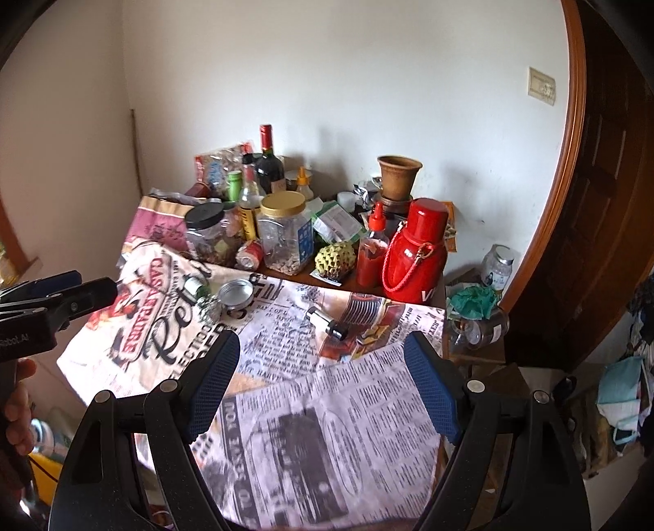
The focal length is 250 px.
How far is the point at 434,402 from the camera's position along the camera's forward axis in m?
0.08

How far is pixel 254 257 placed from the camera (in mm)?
531

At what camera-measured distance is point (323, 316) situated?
1.373 ft

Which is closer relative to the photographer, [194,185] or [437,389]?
[437,389]

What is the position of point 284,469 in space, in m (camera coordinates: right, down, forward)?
(-0.045, 0.257, 0.248)

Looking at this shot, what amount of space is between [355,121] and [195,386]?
680mm

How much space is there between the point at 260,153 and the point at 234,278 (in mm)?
341

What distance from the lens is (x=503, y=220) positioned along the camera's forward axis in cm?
60.1

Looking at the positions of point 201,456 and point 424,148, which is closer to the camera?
point 201,456

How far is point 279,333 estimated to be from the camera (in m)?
0.42

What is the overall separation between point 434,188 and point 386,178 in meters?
0.28

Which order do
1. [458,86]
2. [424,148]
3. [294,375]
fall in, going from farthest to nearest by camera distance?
1. [424,148]
2. [458,86]
3. [294,375]

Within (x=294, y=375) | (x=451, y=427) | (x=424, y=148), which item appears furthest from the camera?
(x=424, y=148)

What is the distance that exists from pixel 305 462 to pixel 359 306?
29.2 centimetres

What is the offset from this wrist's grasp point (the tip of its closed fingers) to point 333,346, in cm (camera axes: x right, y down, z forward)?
(2.3, 8.9, 27.3)

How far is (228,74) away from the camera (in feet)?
1.82

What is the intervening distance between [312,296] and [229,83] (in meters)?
0.68

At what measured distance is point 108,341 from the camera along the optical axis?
1.267 ft

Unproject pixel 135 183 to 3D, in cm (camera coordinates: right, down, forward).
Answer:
(-82.2, -39.0, 86.0)

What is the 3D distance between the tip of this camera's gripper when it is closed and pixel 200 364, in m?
0.06

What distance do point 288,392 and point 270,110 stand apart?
70.5cm

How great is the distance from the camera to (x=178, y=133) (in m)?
0.72

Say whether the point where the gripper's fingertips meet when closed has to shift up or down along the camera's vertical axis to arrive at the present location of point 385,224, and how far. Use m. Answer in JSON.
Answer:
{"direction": "up", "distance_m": 0.118}

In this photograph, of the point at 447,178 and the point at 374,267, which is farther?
the point at 447,178

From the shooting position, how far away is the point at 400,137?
0.57 metres

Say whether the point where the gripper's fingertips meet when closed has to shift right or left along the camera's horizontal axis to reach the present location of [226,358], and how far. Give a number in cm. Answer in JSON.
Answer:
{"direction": "left", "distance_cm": 4.1}

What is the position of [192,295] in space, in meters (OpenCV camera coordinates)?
(-0.260, 0.053, 0.468)
